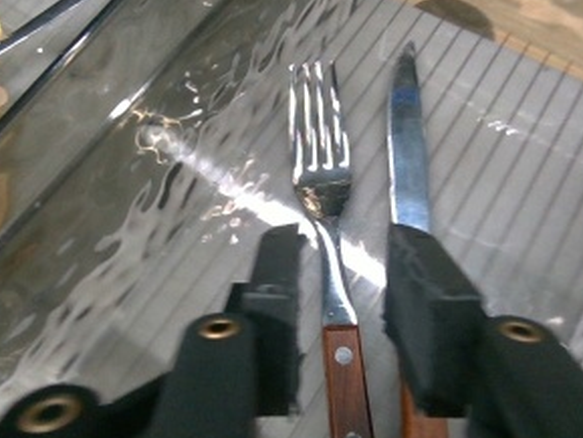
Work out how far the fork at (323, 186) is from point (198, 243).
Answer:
5.4 centimetres.
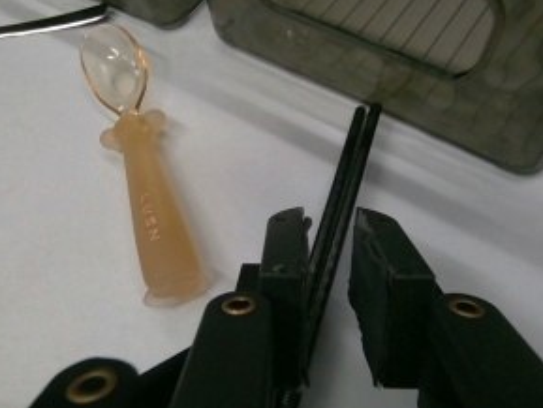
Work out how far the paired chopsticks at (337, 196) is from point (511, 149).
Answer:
6.1 centimetres.
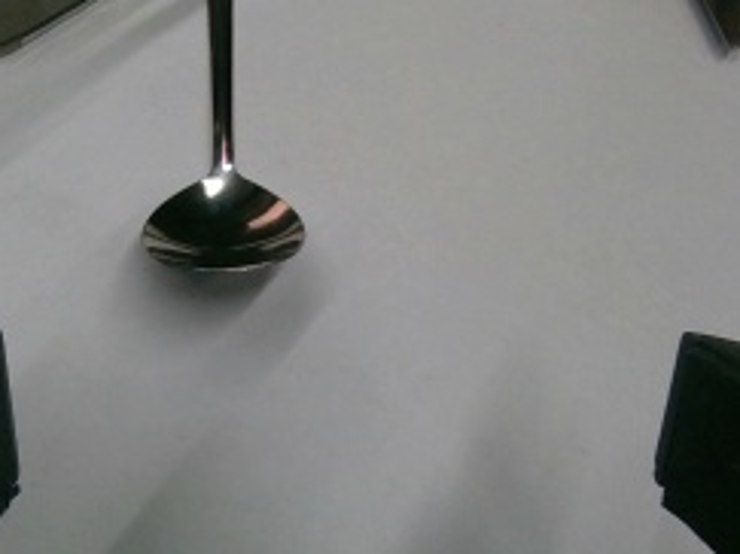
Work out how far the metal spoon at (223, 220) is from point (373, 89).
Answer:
8.9 centimetres.
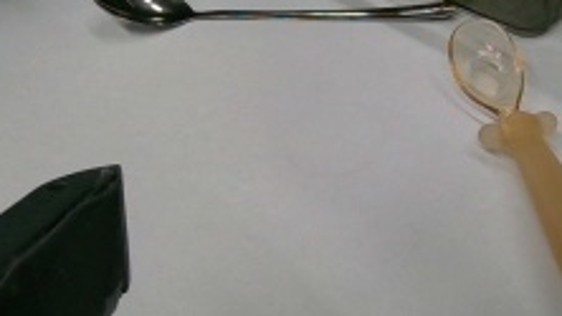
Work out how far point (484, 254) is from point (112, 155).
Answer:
14.7 centimetres.
